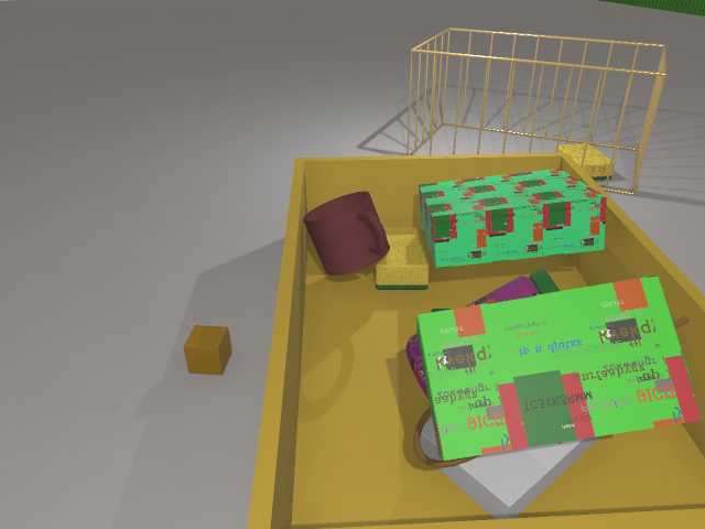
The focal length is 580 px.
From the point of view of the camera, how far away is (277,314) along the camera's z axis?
20.42 inches

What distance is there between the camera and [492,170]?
843 millimetres

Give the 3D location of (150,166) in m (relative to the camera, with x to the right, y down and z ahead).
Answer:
(-0.388, -0.187, 1.125)

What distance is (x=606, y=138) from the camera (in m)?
1.241

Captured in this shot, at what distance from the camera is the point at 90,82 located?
5.445 ft

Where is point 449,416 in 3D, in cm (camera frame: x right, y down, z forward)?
(6.4, 9.9, 37.6)

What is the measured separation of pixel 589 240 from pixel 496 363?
0.340 metres

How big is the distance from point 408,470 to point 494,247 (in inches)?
10.80

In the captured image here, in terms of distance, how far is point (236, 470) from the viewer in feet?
1.715

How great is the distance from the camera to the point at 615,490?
0.492 meters

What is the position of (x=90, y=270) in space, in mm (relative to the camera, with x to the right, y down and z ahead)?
(-361, 8, 811)

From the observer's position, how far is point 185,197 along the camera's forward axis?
1006 millimetres

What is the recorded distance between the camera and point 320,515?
47.9 centimetres

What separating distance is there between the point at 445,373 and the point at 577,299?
10.3cm

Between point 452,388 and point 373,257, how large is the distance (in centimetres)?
35.1

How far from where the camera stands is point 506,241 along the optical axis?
25.94 inches

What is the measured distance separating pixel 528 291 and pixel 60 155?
103.9 centimetres
